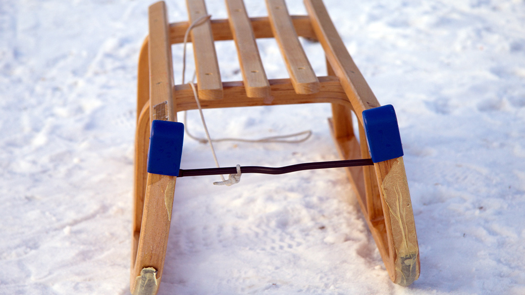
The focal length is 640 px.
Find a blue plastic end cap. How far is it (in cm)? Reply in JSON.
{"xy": [382, 133], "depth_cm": 93.6}
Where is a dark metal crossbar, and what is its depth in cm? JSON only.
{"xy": [275, 169], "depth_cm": 97.2}
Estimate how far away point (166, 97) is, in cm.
102.6
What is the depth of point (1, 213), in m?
1.243
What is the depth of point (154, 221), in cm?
94.3
